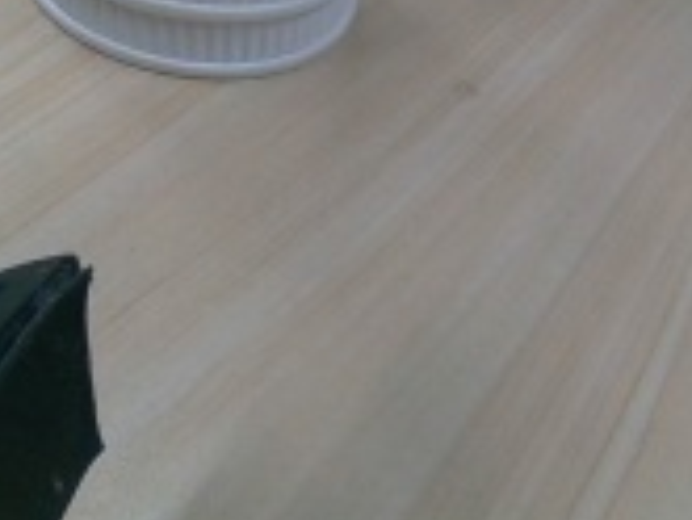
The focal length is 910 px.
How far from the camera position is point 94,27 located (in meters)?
0.189

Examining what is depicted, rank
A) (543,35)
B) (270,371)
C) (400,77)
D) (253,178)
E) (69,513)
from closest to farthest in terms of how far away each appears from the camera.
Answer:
(69,513) < (270,371) < (253,178) < (400,77) < (543,35)

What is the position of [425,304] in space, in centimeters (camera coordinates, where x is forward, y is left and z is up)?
(16.9, -1.5, -0.8)

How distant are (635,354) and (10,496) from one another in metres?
0.125

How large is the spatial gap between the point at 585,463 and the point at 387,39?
0.112m

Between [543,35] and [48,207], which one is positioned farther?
[543,35]

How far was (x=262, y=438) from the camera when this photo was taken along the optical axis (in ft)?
0.477

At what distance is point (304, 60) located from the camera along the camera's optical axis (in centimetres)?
20.3

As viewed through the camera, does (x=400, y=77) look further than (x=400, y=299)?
Yes

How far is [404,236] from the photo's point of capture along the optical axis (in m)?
0.179

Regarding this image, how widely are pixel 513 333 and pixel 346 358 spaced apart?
33 mm

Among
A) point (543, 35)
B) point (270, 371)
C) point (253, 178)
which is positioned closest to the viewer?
point (270, 371)

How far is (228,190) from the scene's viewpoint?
0.177 metres

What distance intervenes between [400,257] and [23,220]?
0.228 ft

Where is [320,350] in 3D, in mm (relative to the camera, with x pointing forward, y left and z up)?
(158, 4, -16)

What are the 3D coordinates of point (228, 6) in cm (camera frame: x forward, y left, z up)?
(18.2, 2.4, 5.1)

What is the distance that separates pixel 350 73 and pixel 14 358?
0.464 ft

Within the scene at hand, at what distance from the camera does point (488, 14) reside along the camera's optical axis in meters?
0.234

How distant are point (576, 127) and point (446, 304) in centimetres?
6.7

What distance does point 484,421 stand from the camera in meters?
0.156

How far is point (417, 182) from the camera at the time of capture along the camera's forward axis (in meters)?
0.189

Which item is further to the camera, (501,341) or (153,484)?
(501,341)

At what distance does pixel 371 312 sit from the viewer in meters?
0.165
